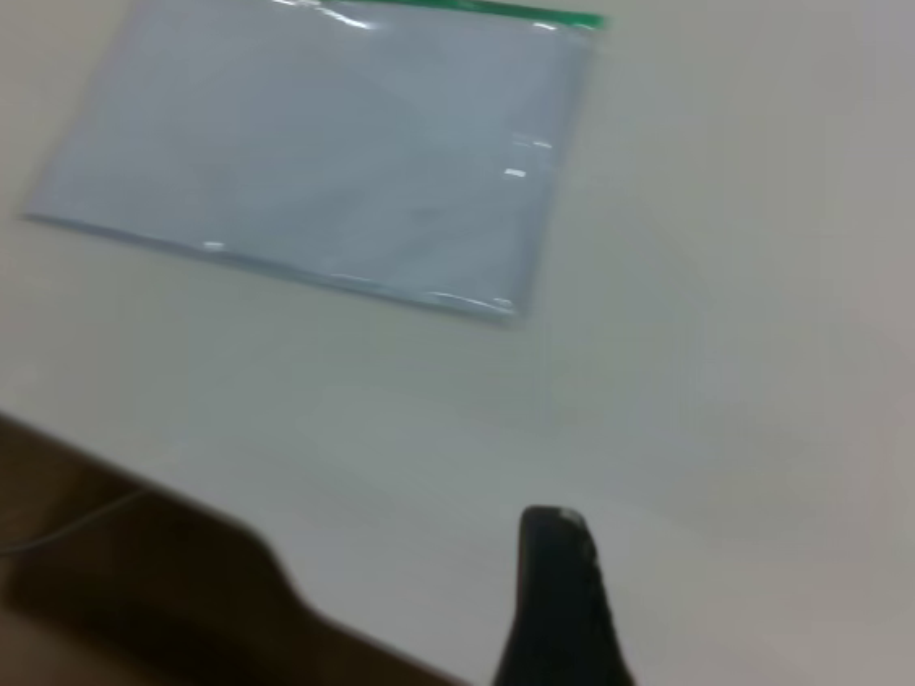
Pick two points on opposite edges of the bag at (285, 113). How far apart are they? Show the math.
Real span ≈ 30.3 cm
Edges: (98, 73), (555, 171)
Span in the image = sqrt((555 - 98)^2 + (171 - 73)^2) = 467 px
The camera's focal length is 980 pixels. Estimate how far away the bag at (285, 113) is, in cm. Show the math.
Distance = focal length * real span / span in the image = 980 * 30.3 / 467 = 63.6 cm
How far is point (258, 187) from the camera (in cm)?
60.9
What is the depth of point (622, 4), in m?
0.673
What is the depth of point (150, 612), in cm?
122.7
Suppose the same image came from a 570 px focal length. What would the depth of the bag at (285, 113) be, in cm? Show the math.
Distance = focal length * real span / span in the image = 570 * 30.3 / 467 = 37.0 cm
